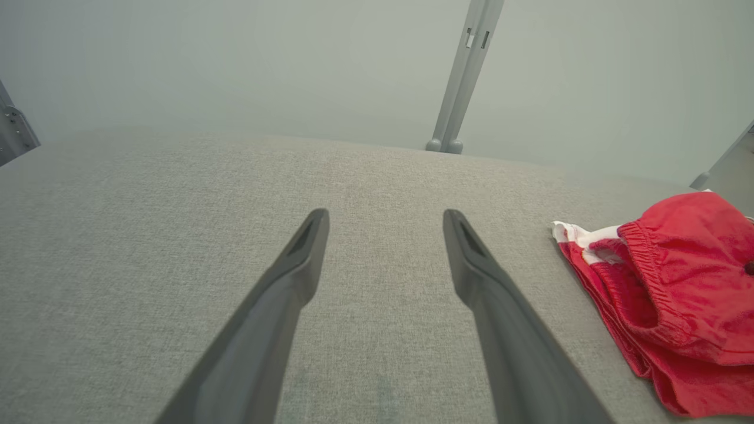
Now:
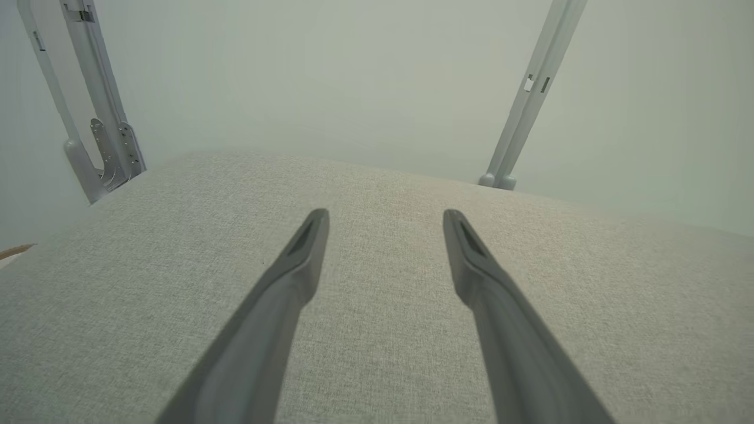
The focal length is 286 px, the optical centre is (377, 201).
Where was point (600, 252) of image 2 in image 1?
[536, 211]
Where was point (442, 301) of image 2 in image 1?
[354, 282]
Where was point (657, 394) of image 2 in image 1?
[591, 361]
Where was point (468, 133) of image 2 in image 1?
[410, 96]
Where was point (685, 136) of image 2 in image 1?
[622, 90]
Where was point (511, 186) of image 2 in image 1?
[459, 150]
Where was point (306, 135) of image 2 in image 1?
[231, 106]
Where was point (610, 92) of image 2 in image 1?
[550, 46]
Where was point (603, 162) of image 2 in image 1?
[545, 120]
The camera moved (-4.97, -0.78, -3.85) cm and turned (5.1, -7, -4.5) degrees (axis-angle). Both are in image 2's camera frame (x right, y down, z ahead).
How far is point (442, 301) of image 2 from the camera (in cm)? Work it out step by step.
Same point in image 1: (354, 282)
Lens distortion: small
Without the rotation = (354, 282) rotated by (-5.1, 7, 4.5) degrees = (381, 309)
Disparity in x = 381 - 442 = -61 px
Pixels from centre = 381 - 377 = 4 px
Depth = (focal length · move right - pixels from centre · move ahead) / disparity = (286 · (-4.97) - 4 · (-3.85)) / (-61) = (-1421.42 - (-15.4)) / (-61) = -1406.02 / (-61) = 23.0 cm
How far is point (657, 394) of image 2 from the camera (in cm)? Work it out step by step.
Same point in image 1: (591, 361)
Lens distortion: too large to triangulate
Depth ≈ 19.3 cm
